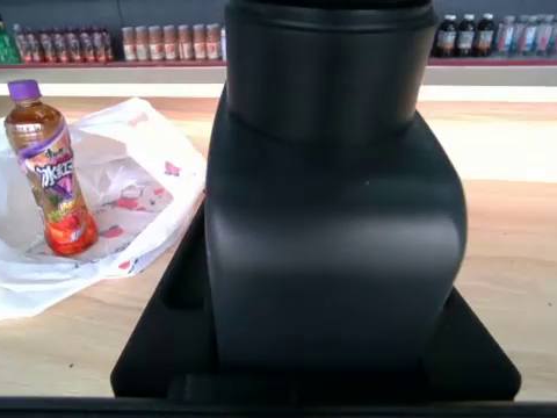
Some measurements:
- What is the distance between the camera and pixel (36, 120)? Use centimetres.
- 39.0 centimetres.
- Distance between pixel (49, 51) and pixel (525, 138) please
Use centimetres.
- 222.1 centimetres.
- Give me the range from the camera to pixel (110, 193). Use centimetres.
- 59.4 centimetres.
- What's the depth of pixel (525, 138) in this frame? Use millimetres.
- 592 millimetres.
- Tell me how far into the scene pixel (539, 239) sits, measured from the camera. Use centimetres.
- 50.1 centimetres.
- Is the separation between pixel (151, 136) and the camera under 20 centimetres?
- No.
